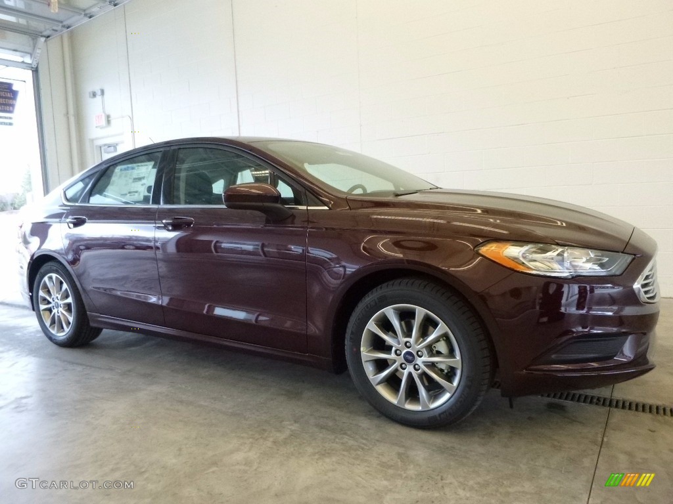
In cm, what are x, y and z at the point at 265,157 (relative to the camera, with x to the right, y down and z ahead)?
(-36, -48, 250)

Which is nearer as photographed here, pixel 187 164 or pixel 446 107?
pixel 187 164

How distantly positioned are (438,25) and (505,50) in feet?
2.47

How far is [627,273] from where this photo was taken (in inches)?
72.4

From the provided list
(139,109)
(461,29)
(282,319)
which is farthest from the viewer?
(139,109)

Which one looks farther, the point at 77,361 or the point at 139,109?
the point at 139,109

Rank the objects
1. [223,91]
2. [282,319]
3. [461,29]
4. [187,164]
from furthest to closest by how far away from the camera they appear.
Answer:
[223,91]
[461,29]
[187,164]
[282,319]

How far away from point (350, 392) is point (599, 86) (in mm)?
3587

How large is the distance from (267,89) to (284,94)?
0.32m

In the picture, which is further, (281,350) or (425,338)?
(281,350)

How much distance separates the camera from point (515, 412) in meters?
2.26

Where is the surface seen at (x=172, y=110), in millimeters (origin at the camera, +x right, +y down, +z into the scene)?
(-2528, -2183, 7656)

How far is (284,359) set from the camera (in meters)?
2.42

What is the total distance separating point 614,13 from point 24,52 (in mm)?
9433

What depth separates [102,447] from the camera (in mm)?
2049

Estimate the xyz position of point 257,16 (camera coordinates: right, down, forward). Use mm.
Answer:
(-1030, -3063, 6457)

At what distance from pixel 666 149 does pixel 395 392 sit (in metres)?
3.53

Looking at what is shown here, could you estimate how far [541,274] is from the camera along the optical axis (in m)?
1.81

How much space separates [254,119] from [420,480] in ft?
18.7

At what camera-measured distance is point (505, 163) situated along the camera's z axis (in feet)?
15.8

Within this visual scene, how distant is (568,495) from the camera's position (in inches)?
64.6

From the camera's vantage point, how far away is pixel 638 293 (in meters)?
1.84

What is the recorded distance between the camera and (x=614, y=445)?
6.44 feet
